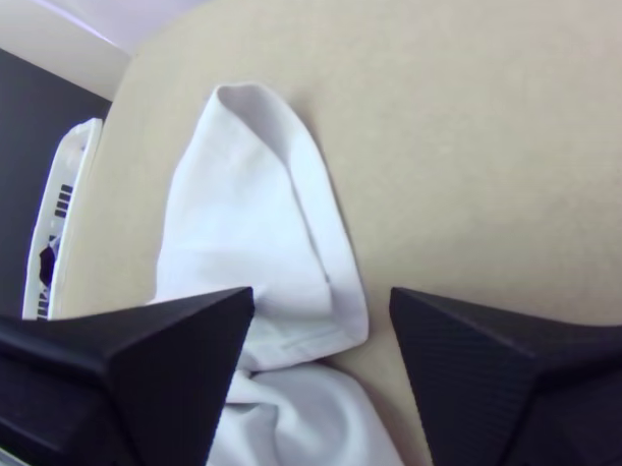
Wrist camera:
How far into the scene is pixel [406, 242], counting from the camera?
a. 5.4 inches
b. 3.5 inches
a.
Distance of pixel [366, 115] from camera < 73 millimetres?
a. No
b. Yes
a.
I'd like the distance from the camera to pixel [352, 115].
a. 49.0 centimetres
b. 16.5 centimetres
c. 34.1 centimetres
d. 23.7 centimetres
b.
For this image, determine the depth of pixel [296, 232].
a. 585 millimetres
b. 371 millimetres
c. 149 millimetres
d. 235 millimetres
c.
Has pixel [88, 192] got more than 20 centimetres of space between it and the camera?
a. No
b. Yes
b.
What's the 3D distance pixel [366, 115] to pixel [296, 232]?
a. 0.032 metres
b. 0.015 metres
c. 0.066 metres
c.
